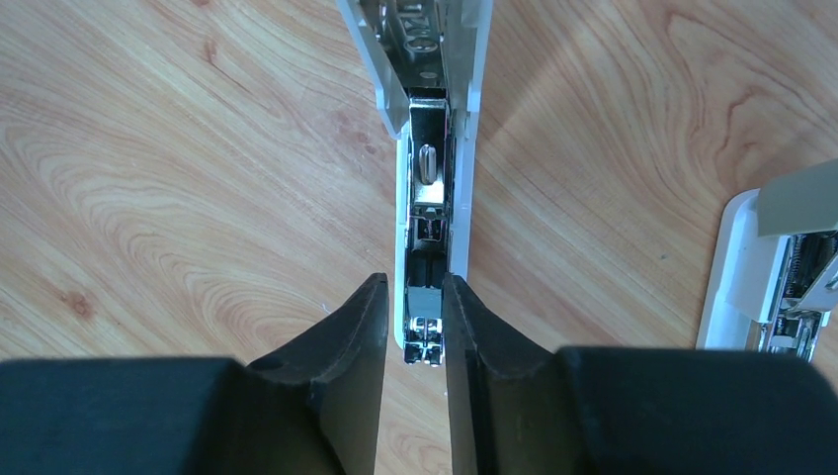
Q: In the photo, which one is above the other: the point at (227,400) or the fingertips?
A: the fingertips
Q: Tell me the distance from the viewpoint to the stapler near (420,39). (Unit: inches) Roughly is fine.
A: 4
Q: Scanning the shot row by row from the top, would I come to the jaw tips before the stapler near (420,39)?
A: no
